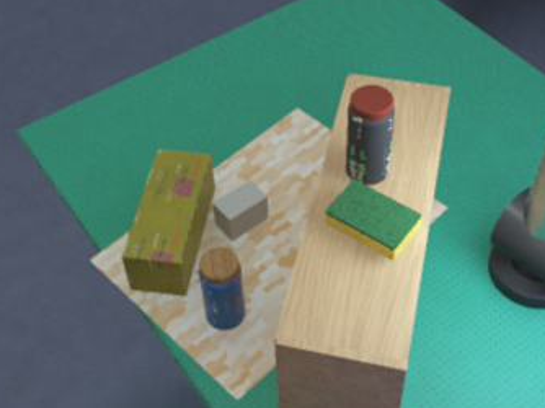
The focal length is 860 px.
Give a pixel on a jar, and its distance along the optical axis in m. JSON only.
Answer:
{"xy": [369, 134], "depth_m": 1.155}

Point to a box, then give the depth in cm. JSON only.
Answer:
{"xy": [170, 222], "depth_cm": 139.2}

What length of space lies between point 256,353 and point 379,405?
0.263 metres

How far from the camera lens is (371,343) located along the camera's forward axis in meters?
1.080

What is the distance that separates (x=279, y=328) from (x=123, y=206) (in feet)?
1.774

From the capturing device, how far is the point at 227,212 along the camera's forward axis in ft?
4.736

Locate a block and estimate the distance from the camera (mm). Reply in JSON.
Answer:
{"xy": [240, 209], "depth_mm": 1447}

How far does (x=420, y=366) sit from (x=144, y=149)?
0.654 metres

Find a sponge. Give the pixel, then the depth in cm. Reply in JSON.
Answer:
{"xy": [372, 219], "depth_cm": 116.6}

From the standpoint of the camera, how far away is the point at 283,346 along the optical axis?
1085 mm

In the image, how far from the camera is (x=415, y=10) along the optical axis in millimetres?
1864

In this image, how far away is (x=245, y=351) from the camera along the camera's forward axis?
52.96 inches

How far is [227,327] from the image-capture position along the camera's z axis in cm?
135.6

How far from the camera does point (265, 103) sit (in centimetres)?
169.3

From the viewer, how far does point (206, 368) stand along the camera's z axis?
1.330 metres

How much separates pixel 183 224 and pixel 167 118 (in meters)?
0.355

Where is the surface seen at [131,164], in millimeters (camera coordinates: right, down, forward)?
(-262, -74, 1602)

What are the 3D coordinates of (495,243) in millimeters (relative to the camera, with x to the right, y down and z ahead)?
(348, 62, 1362)
